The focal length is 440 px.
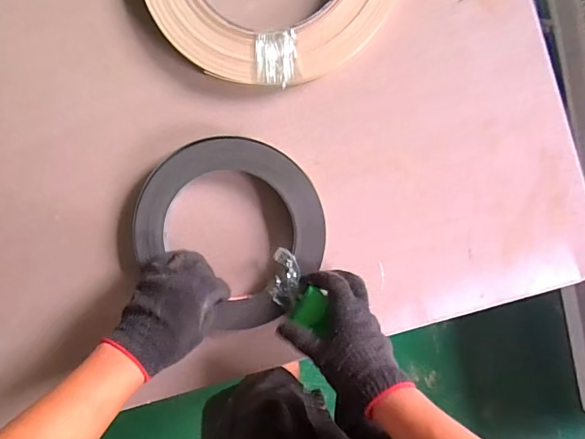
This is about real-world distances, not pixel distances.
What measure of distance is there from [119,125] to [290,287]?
30.9 centimetres

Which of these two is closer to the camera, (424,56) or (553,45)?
(424,56)

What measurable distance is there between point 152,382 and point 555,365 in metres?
1.25

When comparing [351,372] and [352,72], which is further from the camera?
[352,72]

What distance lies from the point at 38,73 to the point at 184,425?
4.025 ft

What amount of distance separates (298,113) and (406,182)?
0.16 m

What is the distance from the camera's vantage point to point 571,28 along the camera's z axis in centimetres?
110.1

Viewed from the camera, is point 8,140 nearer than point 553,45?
Yes

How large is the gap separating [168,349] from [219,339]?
141 mm

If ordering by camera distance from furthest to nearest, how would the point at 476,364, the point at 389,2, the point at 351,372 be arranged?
the point at 476,364
the point at 389,2
the point at 351,372

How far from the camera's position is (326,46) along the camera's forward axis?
1.750 feet

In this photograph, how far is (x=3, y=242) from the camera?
57.6 cm

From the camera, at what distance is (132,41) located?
0.55 metres

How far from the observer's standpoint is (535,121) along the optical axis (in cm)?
55.8

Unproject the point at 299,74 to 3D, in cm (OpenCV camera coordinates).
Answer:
(0.6, -17.5, 53.7)

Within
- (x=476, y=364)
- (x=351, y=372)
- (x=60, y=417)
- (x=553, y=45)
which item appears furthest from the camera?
(x=476, y=364)

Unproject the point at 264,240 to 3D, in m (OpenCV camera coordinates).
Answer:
(-0.037, 0.027, 0.564)

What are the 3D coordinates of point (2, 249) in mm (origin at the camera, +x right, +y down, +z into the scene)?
(-414, 43, 575)

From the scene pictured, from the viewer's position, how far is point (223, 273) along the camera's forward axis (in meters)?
0.56

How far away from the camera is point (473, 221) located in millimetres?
572

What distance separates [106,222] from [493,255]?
503 millimetres

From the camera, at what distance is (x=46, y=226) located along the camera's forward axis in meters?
0.58

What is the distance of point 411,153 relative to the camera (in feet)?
1.85
